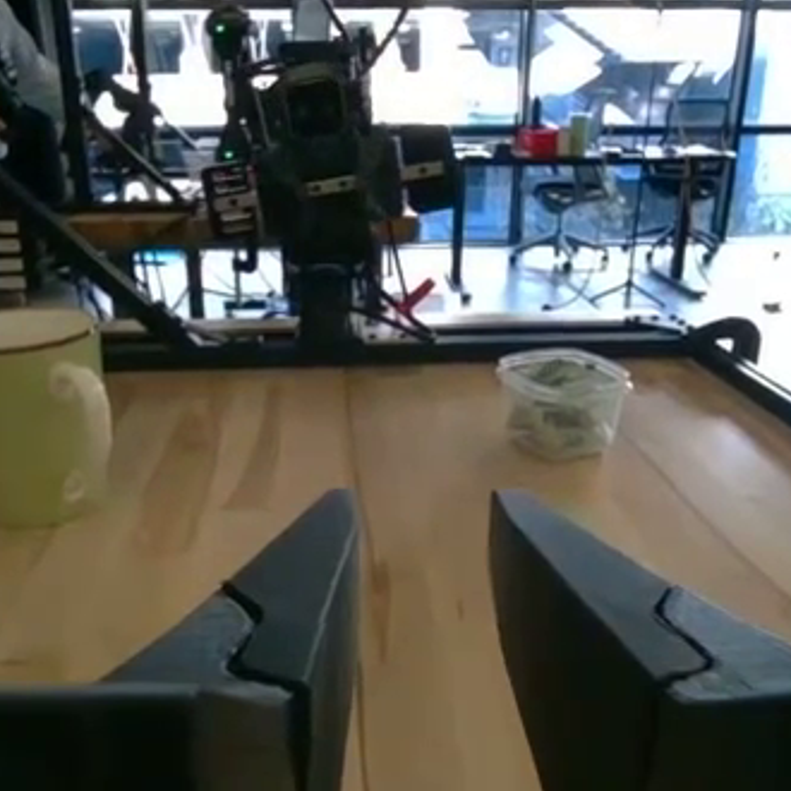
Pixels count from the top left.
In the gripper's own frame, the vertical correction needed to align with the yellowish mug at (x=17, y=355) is 7.4 centimeters down.
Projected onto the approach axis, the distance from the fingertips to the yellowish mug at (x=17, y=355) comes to 31.8 centimeters.
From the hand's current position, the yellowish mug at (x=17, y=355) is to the left.
